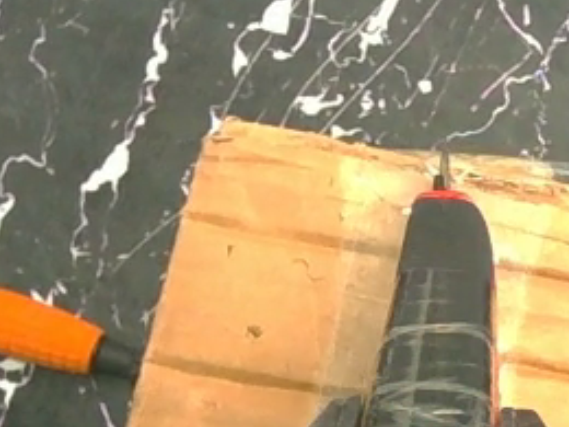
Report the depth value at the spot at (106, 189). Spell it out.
Forty-seven centimetres.
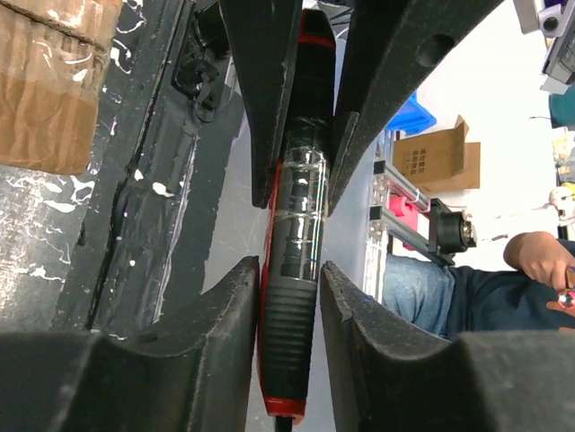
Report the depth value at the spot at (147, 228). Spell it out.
Forty-four centimetres.
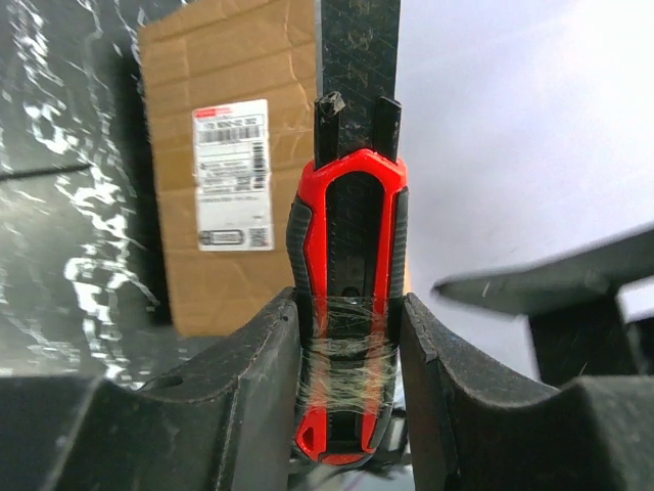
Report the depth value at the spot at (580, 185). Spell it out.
Sixty-four centimetres.
